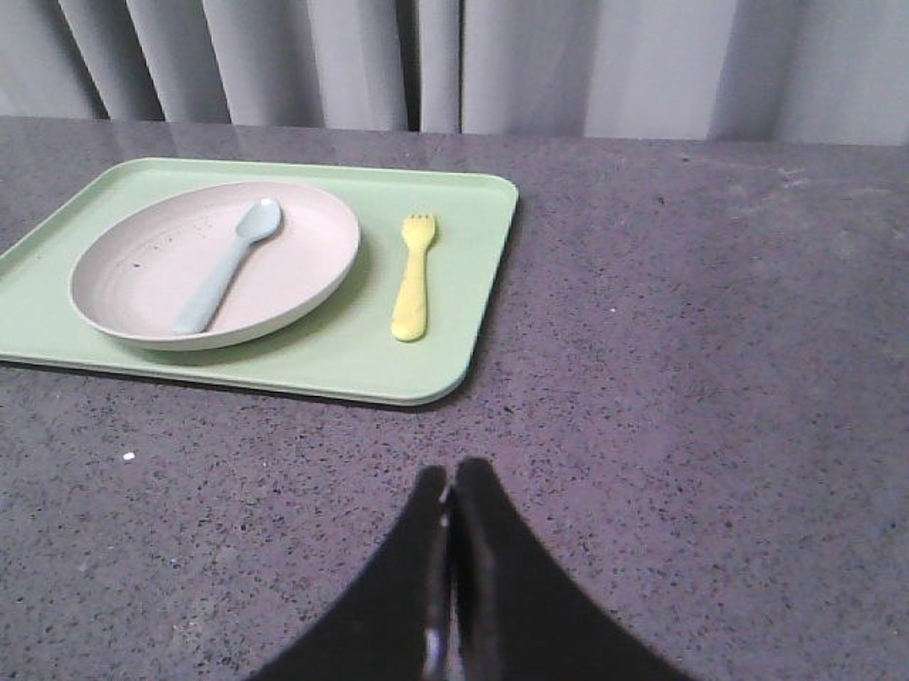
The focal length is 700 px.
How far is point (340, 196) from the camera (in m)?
0.597
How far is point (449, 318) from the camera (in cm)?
45.9
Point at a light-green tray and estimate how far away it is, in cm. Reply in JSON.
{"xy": [338, 353], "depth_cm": 43.8}
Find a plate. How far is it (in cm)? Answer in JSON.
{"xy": [147, 266], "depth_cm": 52.4}
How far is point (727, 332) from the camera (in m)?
0.433
